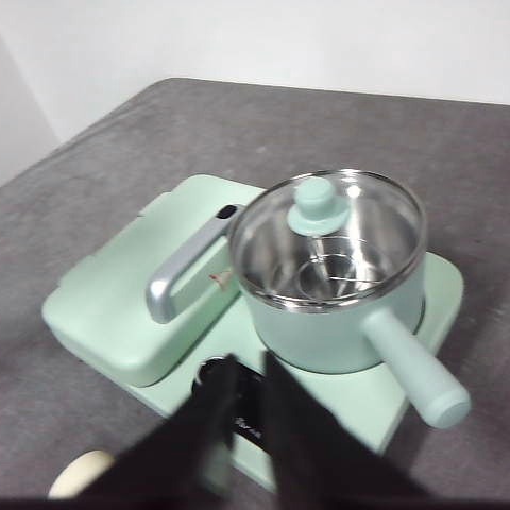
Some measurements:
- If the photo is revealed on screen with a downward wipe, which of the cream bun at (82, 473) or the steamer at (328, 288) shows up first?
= the steamer
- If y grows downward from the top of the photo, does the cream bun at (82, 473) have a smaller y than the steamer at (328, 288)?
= no
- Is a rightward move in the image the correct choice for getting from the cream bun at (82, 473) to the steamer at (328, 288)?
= yes
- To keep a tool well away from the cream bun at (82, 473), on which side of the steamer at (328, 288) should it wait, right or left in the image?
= right
